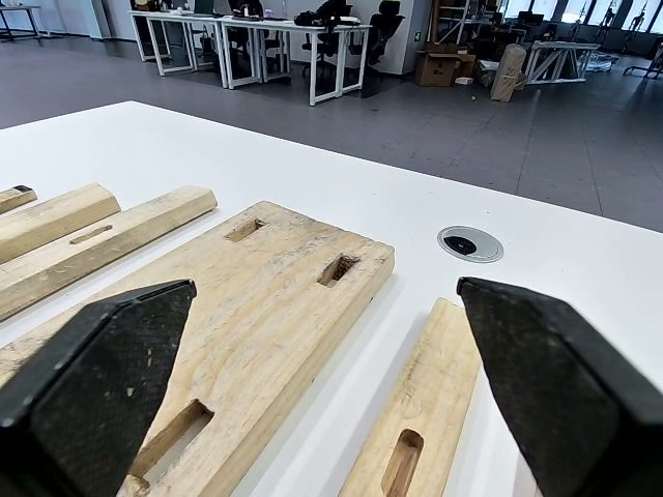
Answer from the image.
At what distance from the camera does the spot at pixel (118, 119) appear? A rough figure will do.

21 in.

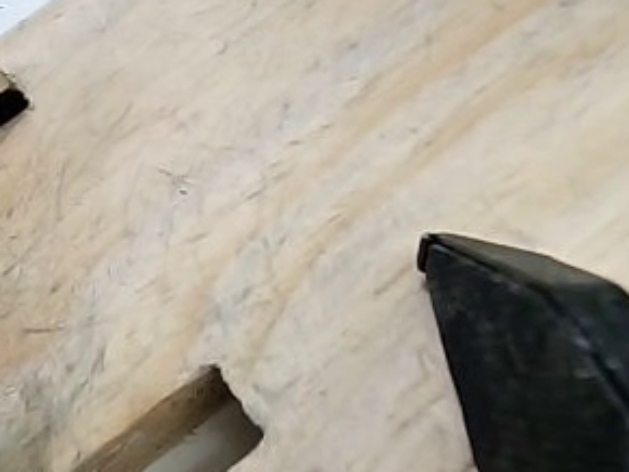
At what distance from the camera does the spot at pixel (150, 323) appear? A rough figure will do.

4 in.

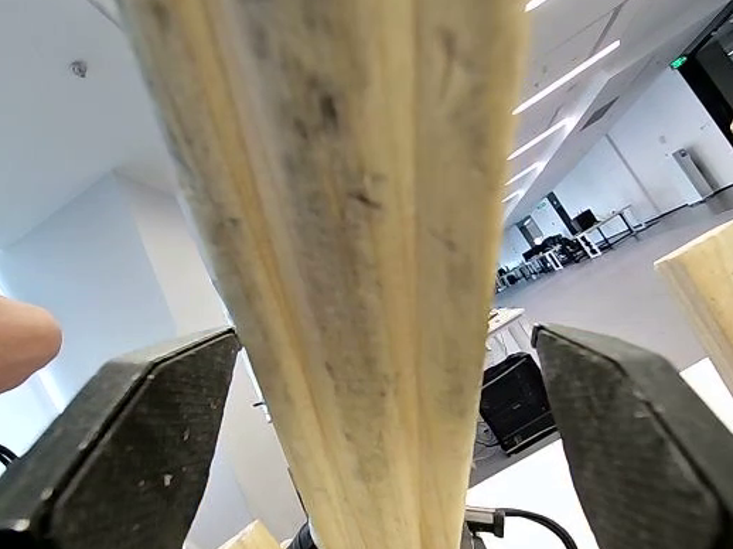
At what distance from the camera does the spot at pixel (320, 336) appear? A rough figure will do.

3 in.

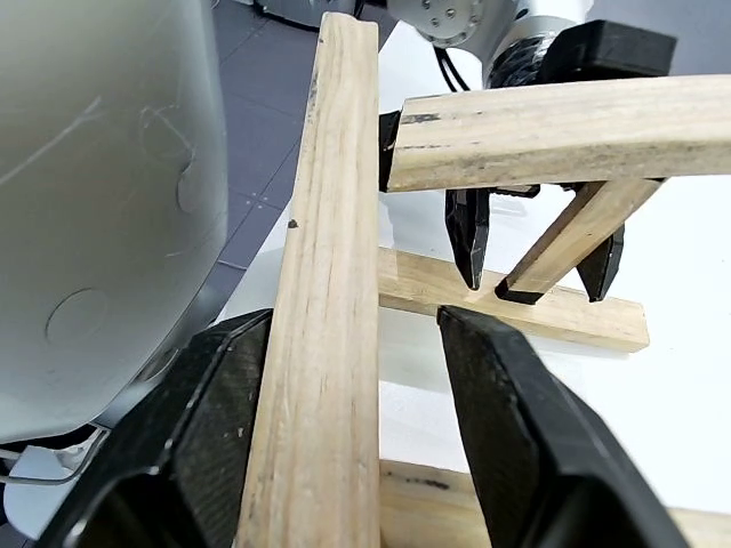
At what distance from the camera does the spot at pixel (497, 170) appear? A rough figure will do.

4 in.

